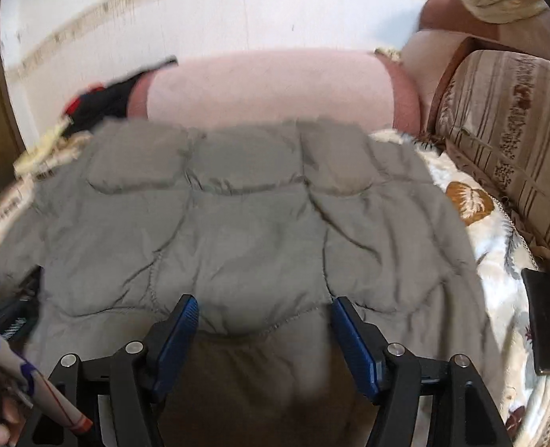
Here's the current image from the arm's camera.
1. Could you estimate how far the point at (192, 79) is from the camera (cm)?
51.3 centimetres.
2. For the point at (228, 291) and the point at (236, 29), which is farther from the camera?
The point at (236, 29).
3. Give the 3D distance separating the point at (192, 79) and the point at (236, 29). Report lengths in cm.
32.2 centimetres.
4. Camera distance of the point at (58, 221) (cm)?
13.4 centimetres.
